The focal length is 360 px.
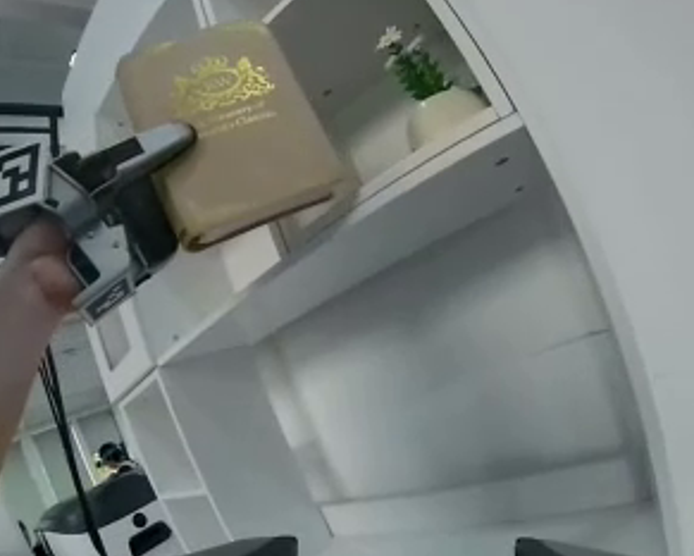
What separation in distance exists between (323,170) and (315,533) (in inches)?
29.91

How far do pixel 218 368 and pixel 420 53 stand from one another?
0.665 m

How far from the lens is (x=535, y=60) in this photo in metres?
0.302

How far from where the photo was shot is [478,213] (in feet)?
1.722

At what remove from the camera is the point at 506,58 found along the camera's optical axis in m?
0.303

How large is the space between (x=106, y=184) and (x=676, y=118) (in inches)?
20.10

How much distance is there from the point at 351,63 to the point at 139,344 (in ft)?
2.062

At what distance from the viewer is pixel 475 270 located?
22.53 inches

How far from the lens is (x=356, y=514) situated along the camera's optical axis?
69.3 centimetres

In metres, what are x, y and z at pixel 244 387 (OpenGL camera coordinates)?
(-0.230, -0.233, -0.766)

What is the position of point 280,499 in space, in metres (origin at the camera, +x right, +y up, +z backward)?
(-0.159, -0.467, -0.684)

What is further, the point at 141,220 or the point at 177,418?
the point at 177,418

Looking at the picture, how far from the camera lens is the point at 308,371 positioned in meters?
0.797

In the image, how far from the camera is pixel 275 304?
58.7 cm

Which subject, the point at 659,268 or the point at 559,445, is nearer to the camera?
the point at 659,268

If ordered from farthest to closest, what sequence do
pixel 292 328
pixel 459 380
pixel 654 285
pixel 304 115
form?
pixel 292 328, pixel 459 380, pixel 304 115, pixel 654 285

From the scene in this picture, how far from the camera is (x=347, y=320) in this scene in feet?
2.391

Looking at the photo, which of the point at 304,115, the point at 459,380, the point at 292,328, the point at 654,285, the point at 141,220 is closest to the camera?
the point at 654,285

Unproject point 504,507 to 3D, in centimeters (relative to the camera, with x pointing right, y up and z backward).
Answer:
(27.3, -39.7, -50.9)

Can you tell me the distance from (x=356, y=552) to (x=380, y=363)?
0.409m

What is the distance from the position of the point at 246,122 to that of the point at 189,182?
81 mm

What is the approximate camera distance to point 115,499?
100.7 cm

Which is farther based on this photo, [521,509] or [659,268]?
[521,509]
